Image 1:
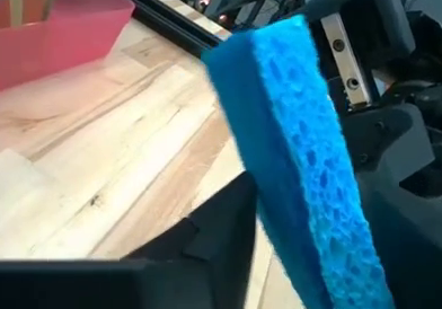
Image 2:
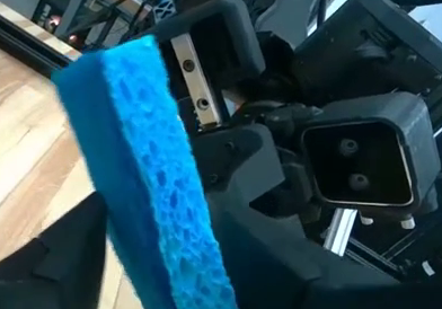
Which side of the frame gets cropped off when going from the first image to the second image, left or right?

Left

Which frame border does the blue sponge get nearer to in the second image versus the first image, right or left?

Left

